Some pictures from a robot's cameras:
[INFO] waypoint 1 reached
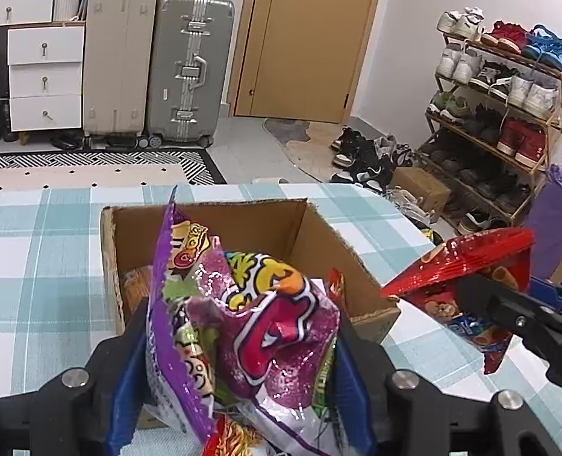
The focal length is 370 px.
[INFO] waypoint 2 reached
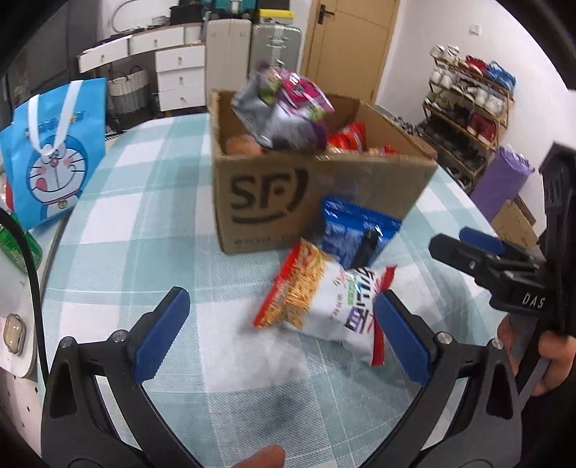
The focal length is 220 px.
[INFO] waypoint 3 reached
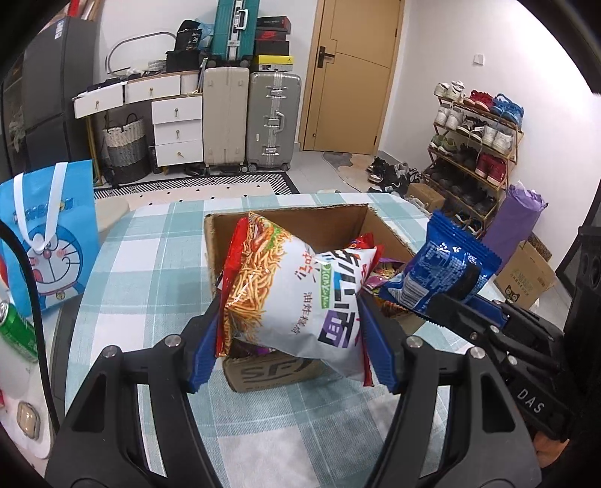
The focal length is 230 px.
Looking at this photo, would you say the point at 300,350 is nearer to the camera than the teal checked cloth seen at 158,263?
Yes
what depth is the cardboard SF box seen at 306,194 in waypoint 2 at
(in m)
0.16 meters
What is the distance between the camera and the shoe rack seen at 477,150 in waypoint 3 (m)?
1.17 meters
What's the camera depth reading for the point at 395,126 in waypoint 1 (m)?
2.32 meters
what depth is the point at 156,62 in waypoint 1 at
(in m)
1.45 meters
